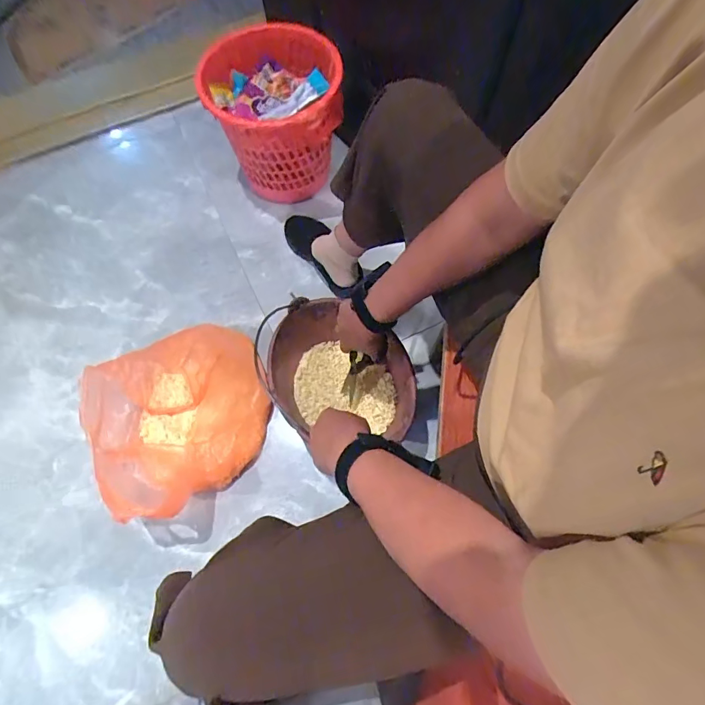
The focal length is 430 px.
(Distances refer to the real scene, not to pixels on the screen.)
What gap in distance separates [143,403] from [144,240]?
388mm

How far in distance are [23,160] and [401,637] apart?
1.323 m

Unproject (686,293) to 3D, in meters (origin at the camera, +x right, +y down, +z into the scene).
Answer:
(0.158, -0.028, 0.204)

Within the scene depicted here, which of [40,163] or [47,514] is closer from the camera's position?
[47,514]

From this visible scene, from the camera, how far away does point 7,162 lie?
1048 mm

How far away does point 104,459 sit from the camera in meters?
0.721

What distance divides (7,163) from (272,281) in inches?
28.82

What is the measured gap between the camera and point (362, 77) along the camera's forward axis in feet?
2.703

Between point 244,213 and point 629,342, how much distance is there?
93.7 centimetres

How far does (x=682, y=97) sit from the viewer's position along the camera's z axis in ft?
0.735

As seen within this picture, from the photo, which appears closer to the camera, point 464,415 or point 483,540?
point 483,540

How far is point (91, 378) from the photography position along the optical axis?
2.269 feet

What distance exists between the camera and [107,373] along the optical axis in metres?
0.700

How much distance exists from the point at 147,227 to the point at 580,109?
0.859 meters

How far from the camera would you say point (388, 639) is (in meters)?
0.321

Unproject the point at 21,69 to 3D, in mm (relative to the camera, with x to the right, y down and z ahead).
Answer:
(-1078, -922, 1400)

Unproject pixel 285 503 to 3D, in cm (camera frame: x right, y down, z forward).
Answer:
(-11.9, 26.8, 76.2)

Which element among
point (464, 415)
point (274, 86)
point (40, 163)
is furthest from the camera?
point (40, 163)

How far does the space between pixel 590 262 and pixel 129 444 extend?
78.2 cm

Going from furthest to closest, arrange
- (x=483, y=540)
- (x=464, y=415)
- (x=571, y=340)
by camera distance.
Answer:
(x=464, y=415) → (x=483, y=540) → (x=571, y=340)

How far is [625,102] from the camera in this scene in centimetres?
25.5

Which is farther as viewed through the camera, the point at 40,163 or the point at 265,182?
the point at 40,163

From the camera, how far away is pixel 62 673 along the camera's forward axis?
2.339 ft
